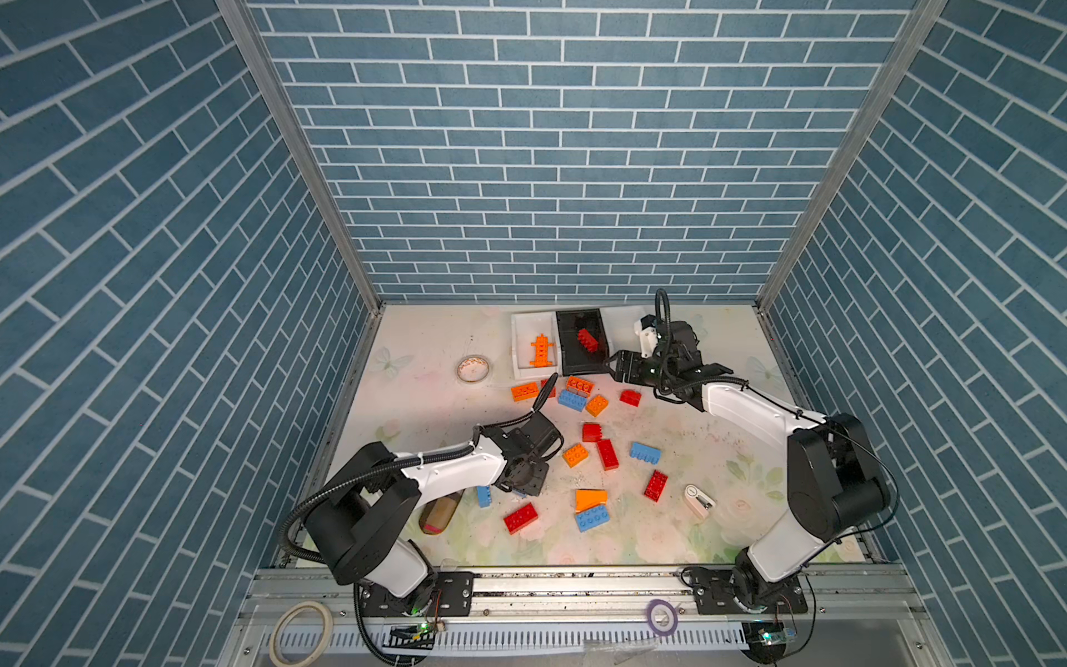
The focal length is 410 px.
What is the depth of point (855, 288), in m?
0.897
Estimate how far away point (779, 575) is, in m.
0.622
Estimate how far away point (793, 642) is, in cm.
70.3
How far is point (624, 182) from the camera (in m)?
0.971
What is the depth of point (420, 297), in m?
1.259
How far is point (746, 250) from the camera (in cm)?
113.6
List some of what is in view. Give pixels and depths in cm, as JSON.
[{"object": "red lego", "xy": [517, 519], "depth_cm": 83.4}, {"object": "blue lego", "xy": [589, 518], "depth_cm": 82.8}, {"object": "red lego", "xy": [654, 489], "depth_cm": 86.6}, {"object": "blue lego", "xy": [643, 452], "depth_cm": 91.0}, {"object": "red lego diagonal", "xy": [586, 340], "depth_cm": 111.7}, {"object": "orange lego figure in bin", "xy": [542, 344], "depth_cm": 111.7}]
